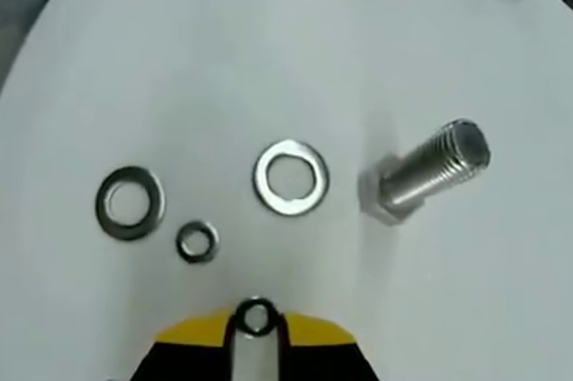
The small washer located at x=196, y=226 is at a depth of 5 inches.
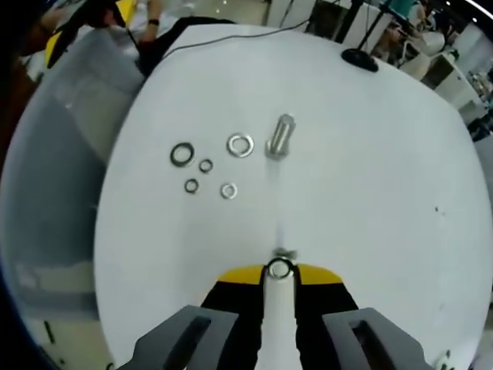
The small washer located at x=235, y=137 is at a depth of 10 inches.
